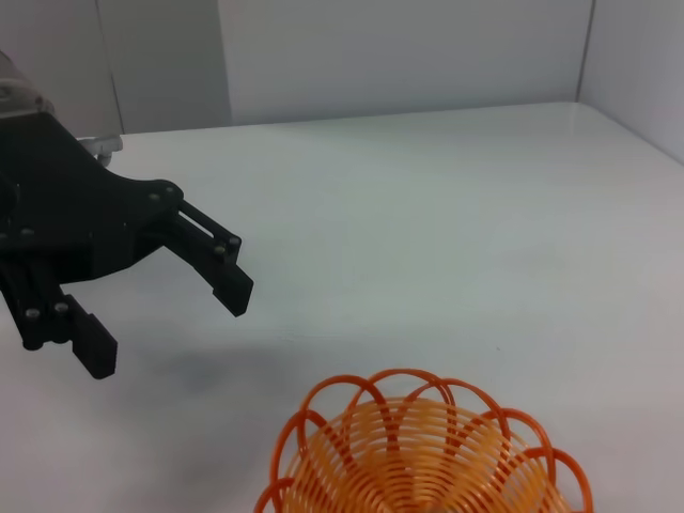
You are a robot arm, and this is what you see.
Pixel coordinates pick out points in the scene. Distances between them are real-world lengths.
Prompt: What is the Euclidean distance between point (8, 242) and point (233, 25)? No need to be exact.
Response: 47 centimetres.

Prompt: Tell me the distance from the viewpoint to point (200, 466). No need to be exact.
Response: 30 centimetres.

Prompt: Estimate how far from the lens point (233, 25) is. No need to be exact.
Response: 65 centimetres.

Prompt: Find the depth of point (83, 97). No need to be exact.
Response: 78 centimetres.

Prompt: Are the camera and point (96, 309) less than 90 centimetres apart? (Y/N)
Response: Y.

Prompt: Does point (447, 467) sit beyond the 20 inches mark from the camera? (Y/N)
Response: N.

